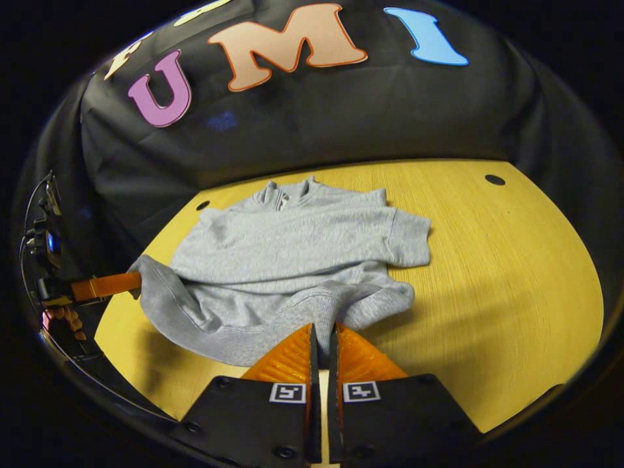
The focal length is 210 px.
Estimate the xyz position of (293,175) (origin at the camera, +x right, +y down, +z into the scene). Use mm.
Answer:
(-56, -195, 589)

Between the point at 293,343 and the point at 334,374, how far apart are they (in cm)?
3.8

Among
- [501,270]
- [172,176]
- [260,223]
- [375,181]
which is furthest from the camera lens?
[172,176]

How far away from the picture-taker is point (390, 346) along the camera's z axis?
0.588ft

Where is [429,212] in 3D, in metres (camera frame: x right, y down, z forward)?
(0.204, -0.043, 0.322)

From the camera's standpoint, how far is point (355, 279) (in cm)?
23.3

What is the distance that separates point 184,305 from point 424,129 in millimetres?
639

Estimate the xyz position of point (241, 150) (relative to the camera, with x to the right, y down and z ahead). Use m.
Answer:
(-0.216, -0.287, 0.563)

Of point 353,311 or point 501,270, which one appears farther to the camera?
point 501,270

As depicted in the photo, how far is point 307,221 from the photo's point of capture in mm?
338

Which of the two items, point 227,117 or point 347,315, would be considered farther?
point 227,117

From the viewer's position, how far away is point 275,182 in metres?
0.582

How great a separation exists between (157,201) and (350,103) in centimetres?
74.6

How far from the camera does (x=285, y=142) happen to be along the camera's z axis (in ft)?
1.733

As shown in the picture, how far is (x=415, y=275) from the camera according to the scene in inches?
9.38

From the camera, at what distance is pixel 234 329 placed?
0.665 feet

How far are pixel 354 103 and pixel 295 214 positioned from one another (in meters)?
0.354

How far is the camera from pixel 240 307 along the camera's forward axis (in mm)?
245

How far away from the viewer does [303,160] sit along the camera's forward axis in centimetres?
56.2

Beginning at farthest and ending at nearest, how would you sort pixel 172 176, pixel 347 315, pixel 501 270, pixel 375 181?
pixel 172 176 > pixel 375 181 > pixel 501 270 > pixel 347 315

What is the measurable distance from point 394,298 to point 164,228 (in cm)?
68.9

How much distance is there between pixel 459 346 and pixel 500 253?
0.570 feet

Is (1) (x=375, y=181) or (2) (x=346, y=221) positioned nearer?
(2) (x=346, y=221)
